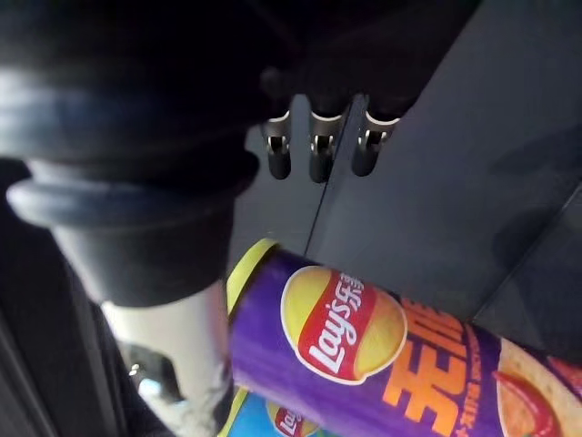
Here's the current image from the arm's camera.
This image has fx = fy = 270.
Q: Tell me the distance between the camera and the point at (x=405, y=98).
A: around 8.2 centimetres
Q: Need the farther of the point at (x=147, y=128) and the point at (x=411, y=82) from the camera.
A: the point at (x=411, y=82)
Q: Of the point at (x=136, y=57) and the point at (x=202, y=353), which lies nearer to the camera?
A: the point at (x=136, y=57)
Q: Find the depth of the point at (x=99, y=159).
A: around 4.3 centimetres
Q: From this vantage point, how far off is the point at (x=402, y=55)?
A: around 6.5 centimetres
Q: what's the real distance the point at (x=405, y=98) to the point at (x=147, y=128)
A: around 7.2 centimetres
